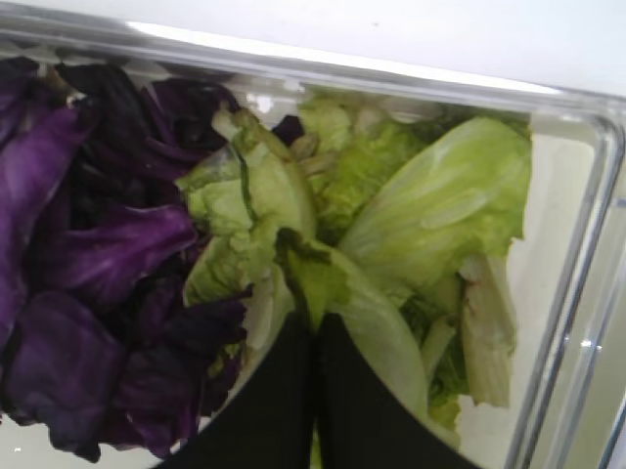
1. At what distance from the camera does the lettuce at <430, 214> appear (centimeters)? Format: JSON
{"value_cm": 12}
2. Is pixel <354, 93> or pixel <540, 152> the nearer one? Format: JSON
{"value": "pixel <354, 93>"}
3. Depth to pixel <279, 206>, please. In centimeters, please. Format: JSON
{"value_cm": 13}
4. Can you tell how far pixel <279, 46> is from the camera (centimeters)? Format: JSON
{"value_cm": 15}
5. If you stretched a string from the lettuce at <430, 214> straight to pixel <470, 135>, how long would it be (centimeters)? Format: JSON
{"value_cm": 2}
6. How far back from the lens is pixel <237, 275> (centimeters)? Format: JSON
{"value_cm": 14}
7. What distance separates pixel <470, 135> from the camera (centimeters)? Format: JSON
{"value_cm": 12}
